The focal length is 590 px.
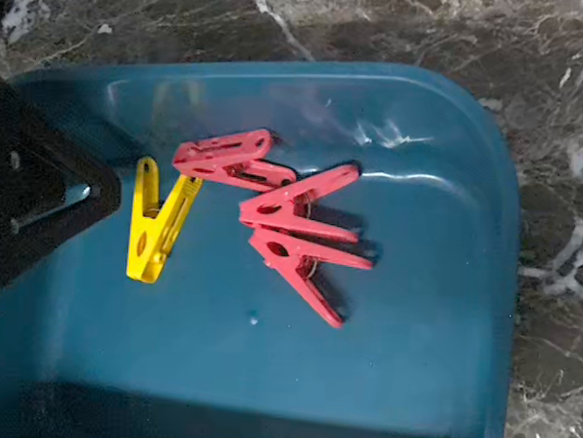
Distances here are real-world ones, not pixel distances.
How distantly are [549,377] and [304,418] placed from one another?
106 mm

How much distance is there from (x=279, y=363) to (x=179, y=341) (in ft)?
0.174

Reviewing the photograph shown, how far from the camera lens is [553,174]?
23.4 cm

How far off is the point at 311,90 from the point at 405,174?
0.061m

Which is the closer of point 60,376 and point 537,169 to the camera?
point 537,169

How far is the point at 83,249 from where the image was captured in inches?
12.79

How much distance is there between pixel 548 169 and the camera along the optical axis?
0.774ft

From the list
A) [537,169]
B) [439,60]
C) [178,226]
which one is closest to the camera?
[537,169]

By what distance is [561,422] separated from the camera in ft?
0.694

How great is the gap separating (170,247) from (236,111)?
81mm

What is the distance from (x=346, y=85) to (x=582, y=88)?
10.7cm

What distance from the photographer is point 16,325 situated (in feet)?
1.007

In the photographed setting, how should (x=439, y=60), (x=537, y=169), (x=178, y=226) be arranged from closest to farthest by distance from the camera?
(x=537, y=169), (x=439, y=60), (x=178, y=226)

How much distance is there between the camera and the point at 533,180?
23.8 cm

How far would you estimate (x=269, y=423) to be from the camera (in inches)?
10.24

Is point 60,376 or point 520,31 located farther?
point 60,376

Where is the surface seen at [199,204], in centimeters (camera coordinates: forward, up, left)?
(30.2, 0.5, 4.1)

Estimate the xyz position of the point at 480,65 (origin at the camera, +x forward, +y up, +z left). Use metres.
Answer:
(0.259, 0.064, -0.086)

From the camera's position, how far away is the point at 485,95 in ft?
0.838

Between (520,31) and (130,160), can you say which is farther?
(130,160)

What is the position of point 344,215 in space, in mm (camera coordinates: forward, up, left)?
(268, 1, -26)

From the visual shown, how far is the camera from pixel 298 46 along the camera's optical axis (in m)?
0.302

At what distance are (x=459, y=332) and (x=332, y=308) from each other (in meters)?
0.056
